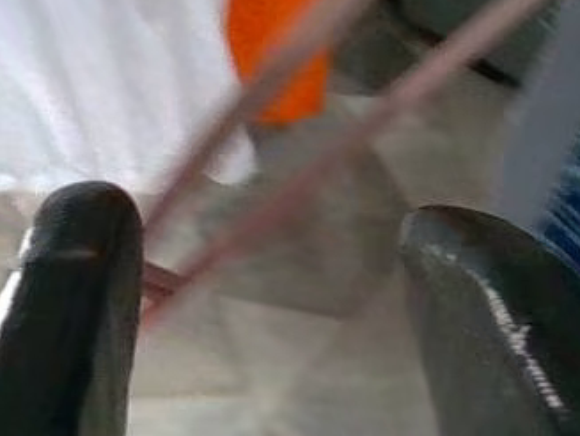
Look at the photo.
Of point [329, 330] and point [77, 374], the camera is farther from point [329, 330].
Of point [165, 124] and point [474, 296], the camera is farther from point [165, 124].
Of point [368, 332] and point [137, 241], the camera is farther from point [368, 332].
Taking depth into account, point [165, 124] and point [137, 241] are 0.866 m apart.
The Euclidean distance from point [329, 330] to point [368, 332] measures 0.049 m.
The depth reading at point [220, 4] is 0.837 m.
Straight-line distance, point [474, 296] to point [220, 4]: 0.809 m.
